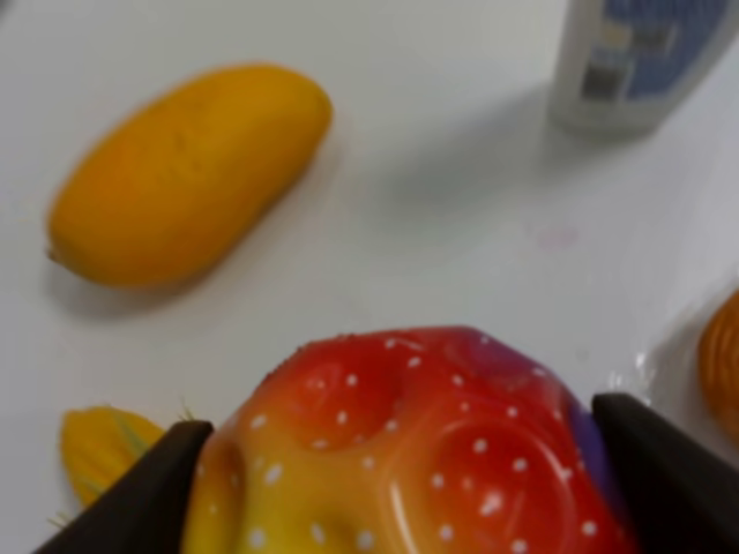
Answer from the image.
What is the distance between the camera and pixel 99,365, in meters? That's 0.283 m.
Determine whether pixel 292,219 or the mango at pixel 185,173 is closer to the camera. The mango at pixel 185,173, it seems.
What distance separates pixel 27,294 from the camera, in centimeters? Around 30.1 cm.
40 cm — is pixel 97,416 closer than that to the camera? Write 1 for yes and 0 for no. 1
